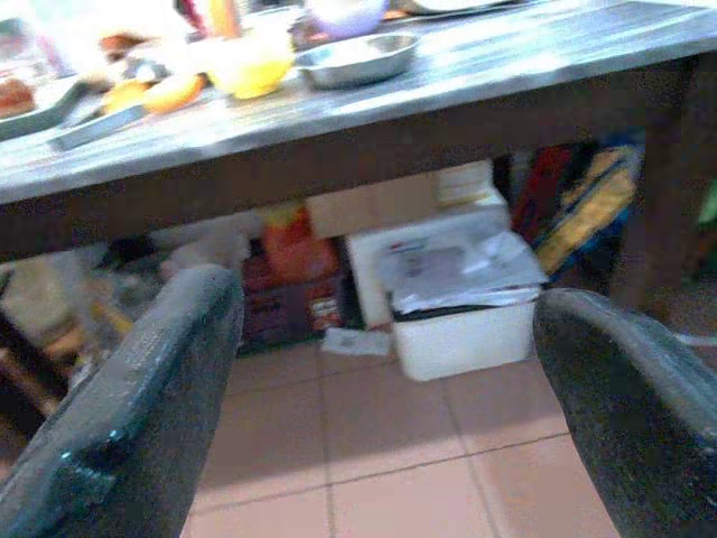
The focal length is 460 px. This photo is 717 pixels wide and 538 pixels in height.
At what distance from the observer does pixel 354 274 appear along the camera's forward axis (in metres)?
1.11

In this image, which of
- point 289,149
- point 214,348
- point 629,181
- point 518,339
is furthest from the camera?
point 518,339

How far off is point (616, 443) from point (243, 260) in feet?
3.64

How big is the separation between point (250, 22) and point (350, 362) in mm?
761

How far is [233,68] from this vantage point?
1.701ft

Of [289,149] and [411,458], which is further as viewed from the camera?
[411,458]

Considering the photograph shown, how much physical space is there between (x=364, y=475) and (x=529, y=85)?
756 millimetres

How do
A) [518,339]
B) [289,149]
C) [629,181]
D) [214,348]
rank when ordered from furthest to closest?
[518,339], [629,181], [289,149], [214,348]

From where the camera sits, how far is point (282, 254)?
1.09 meters

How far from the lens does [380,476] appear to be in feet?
2.90

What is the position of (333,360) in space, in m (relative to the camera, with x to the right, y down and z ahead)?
(-0.078, 0.238, 1.143)

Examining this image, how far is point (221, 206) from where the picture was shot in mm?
517

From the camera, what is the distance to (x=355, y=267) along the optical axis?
1085mm

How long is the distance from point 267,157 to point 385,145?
12.9 cm

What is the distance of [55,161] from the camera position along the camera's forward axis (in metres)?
0.48

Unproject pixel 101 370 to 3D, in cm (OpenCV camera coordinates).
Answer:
(-3.7, 1.5, 6.3)

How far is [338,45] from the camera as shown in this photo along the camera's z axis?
0.60 metres

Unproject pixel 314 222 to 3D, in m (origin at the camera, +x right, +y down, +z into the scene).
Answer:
(-0.113, -0.097, 1.030)

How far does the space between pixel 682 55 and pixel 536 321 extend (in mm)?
505

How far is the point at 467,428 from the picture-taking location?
0.94 meters

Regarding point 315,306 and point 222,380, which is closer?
point 222,380

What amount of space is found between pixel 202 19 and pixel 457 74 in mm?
493

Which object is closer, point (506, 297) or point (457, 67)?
point (457, 67)
